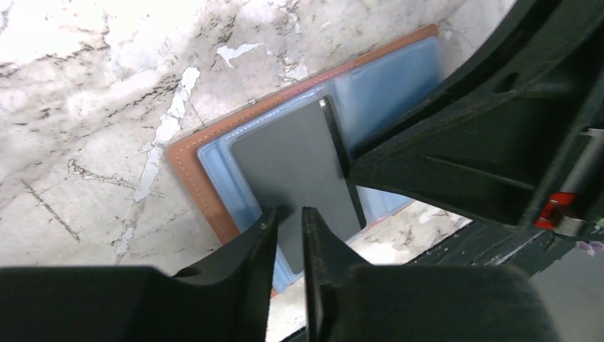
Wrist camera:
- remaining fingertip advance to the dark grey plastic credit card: 2.6 cm
